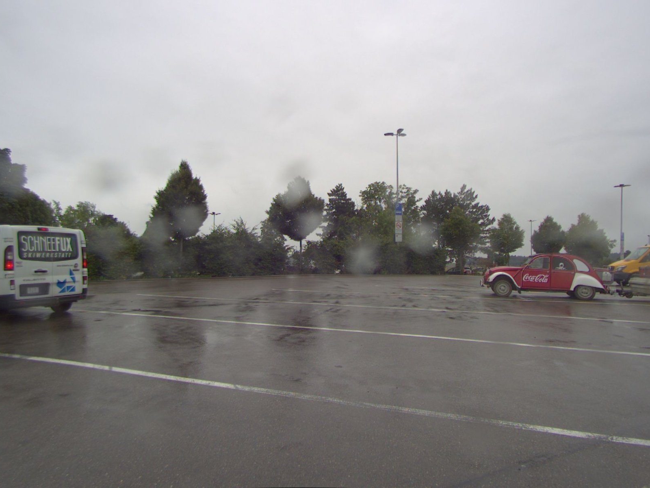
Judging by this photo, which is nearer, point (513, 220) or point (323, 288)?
point (323, 288)

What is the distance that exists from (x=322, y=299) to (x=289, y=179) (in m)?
8.15

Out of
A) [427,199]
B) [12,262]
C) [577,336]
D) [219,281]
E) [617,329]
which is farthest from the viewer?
[427,199]

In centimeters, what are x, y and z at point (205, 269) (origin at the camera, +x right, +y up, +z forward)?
(-705, -145, 2309)

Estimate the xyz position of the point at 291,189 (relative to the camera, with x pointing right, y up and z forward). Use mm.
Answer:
(-2256, 3539, 26918)

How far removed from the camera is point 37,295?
7819 millimetres

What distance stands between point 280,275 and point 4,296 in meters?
14.3

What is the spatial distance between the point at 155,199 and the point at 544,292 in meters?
19.3

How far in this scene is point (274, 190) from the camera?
26900 mm

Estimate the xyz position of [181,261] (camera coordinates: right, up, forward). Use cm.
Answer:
(-846, -98, 2308)

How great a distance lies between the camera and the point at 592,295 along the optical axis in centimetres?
1396

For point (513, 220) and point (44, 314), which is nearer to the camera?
point (44, 314)

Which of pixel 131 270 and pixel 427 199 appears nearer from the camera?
pixel 131 270

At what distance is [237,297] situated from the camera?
78.8 feet

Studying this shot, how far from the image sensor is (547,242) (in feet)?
128

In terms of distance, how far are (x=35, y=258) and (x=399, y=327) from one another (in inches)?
1030

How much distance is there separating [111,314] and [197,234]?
651cm

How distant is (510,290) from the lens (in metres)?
14.5

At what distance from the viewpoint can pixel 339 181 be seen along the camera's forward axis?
220 ft

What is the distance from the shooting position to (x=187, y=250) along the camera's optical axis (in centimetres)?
2266

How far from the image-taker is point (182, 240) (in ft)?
76.5

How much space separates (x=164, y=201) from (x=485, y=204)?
45.3 metres

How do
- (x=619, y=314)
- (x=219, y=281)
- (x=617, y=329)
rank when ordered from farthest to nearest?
(x=219, y=281)
(x=619, y=314)
(x=617, y=329)
